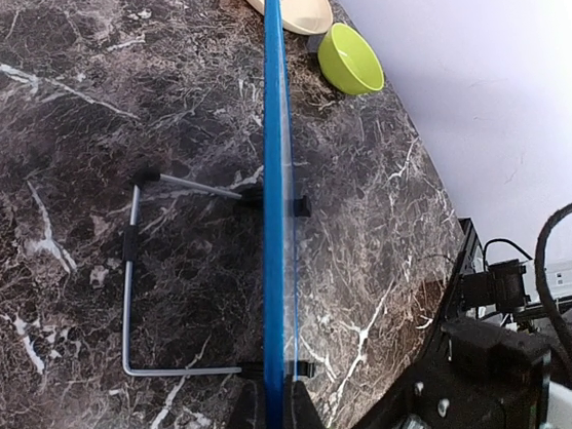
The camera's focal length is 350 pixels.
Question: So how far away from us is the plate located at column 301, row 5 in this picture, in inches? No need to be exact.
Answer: About 19 inches

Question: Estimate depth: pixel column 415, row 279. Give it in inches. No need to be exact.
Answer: About 19 inches

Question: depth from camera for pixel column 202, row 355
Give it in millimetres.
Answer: About 253 millimetres

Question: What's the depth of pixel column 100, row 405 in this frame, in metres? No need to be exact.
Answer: About 0.19 metres

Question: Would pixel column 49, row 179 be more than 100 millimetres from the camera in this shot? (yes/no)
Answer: Yes

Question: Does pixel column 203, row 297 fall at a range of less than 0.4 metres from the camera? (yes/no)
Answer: Yes

